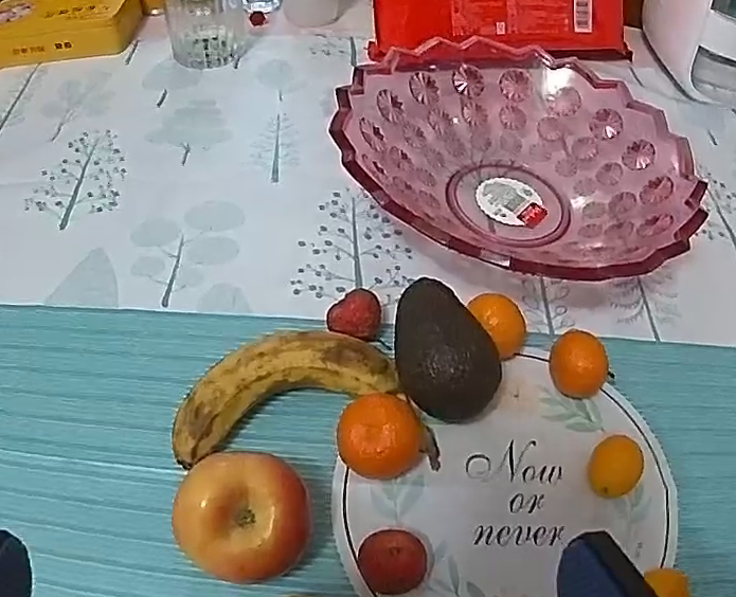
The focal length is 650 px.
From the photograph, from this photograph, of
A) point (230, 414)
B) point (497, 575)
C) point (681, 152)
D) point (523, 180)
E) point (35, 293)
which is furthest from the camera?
point (523, 180)

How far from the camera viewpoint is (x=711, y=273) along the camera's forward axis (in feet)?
1.538

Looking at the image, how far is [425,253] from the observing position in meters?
0.457

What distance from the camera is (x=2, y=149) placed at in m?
0.521

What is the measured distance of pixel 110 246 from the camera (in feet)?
1.468

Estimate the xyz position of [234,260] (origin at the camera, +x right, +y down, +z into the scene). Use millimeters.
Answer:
(-91, -26, 443)

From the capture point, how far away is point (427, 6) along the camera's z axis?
0.575m

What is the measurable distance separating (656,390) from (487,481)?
0.138 m

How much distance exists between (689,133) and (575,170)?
0.616ft

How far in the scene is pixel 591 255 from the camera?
1.399 ft

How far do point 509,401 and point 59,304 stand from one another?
0.303m

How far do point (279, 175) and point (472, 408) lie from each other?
9.96 inches

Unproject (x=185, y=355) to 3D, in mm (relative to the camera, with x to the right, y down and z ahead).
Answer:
(-112, 34, 391)

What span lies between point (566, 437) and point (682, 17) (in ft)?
1.617

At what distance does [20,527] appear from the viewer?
0.308 metres

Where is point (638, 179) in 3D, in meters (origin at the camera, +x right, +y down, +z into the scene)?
(0.214, -0.096, 0.478)

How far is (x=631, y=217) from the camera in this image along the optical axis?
0.456 metres

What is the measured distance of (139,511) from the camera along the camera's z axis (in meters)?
0.323

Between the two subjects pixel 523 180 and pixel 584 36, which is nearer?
pixel 523 180

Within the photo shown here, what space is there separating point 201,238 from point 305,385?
0.151 metres

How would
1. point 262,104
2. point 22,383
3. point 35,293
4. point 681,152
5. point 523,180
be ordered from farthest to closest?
point 262,104, point 523,180, point 681,152, point 35,293, point 22,383

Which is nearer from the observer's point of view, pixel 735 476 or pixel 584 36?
pixel 735 476
